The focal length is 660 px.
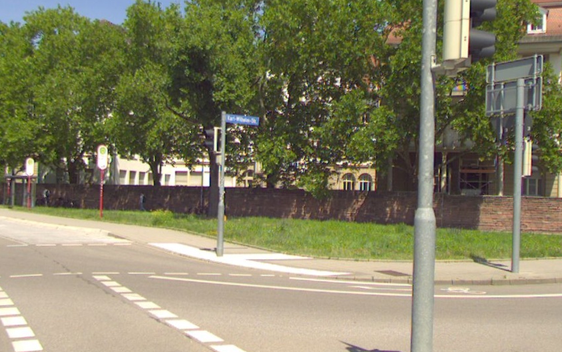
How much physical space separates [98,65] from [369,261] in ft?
128

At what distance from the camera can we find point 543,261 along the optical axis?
18445 mm

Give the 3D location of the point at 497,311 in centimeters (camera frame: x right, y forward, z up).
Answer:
(324, 1000, -195)

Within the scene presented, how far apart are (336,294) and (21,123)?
1965 inches

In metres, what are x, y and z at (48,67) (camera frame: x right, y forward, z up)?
(-21.09, 59.25, 9.46)

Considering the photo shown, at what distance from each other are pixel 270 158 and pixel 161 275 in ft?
111

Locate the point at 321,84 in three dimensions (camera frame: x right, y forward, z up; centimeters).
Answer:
(313, 5172, 682)

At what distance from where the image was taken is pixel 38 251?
15.5 meters

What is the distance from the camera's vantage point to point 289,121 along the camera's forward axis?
49010 mm

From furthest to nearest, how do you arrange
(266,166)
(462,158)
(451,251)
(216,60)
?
(462,158) > (266,166) > (216,60) > (451,251)

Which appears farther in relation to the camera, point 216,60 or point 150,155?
point 150,155

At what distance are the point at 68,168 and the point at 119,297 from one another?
57226 millimetres

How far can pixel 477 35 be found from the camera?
476 cm

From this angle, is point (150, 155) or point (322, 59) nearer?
point (322, 59)

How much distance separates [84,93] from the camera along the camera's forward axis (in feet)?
187

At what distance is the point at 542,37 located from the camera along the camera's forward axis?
5548 centimetres

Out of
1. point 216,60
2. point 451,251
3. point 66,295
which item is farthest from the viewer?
point 216,60

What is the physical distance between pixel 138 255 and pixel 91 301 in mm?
6499

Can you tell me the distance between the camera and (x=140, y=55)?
5180 centimetres

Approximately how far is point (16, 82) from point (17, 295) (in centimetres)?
5151

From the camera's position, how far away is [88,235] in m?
21.0

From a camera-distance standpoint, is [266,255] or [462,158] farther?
[462,158]

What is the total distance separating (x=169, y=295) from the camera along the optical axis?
9.68 m
